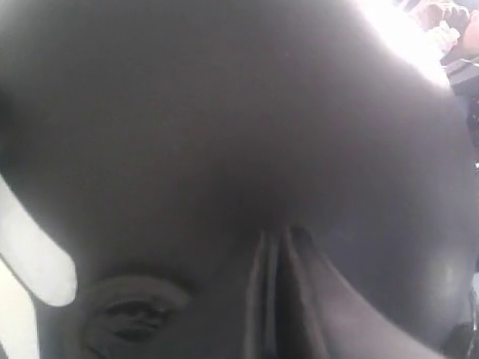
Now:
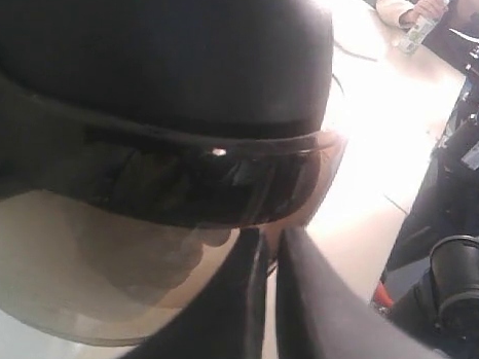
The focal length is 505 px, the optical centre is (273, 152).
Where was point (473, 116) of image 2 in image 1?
[478, 165]
